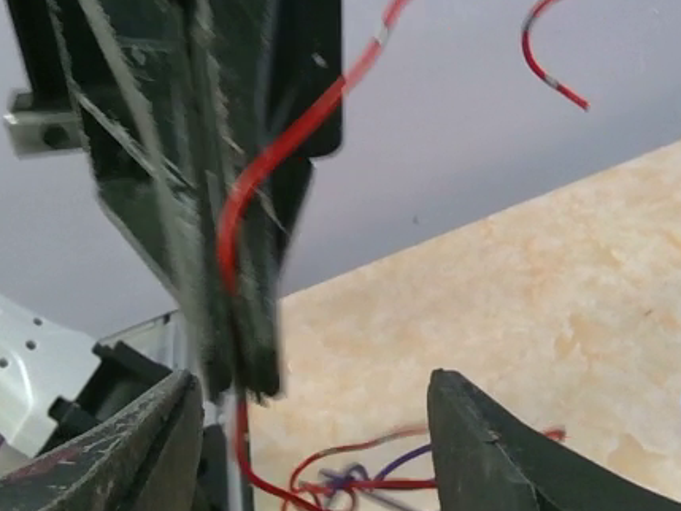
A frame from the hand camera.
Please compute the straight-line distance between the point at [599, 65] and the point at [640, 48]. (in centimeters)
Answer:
About 4.4 cm
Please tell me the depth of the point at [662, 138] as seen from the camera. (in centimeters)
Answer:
About 73.3 cm
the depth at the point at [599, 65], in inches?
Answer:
About 27.0 in
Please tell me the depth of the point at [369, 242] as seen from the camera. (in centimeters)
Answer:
About 73.6 cm
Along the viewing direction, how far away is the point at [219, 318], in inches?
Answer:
About 3.9 in
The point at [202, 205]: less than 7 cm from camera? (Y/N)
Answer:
N
